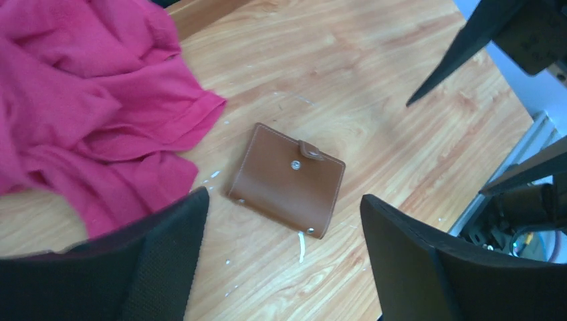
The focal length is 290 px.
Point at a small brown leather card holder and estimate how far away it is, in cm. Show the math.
Position in the image: (288, 177)
Opposite edges: (243, 161), (336, 200)
Span in the image = √((336 − 243)² + (200 − 161)²) = 101 px
Physical span ≈ 10.0 cm
Distance from the camera = focal length × physical span / span in the image = 290 × 10.0 / 101 = 28.7 cm
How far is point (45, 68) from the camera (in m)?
0.196
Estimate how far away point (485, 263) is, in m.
0.061
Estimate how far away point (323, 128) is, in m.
0.334
